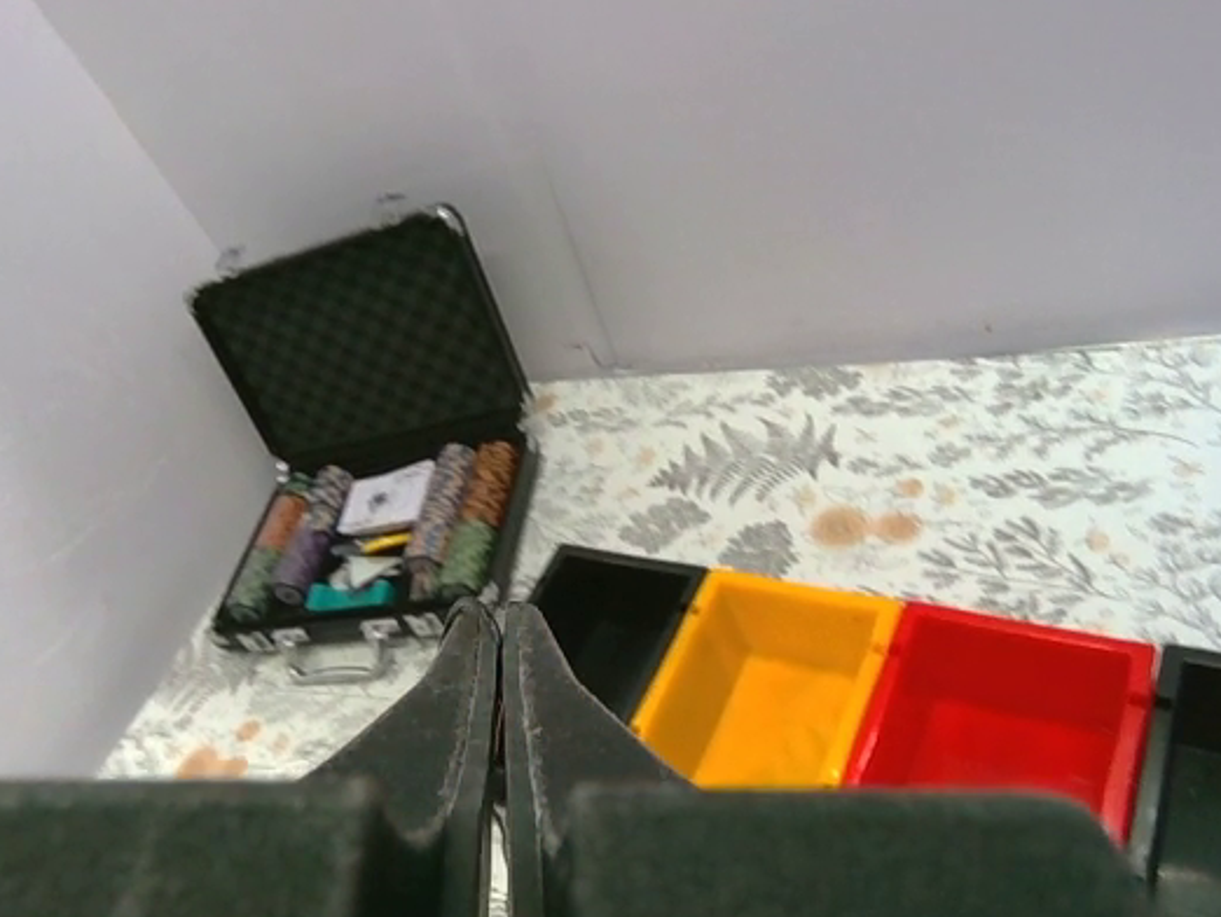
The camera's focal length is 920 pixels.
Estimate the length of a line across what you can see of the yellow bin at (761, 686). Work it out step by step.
Actual size ~ 11.7 cm
Edges: (672, 648), (860, 717)
Size in pixels = sqrt((860 - 672)**2 + (717 - 648)**2) = 200 px
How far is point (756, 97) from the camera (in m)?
0.660
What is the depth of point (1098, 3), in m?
0.539
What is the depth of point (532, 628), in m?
0.131
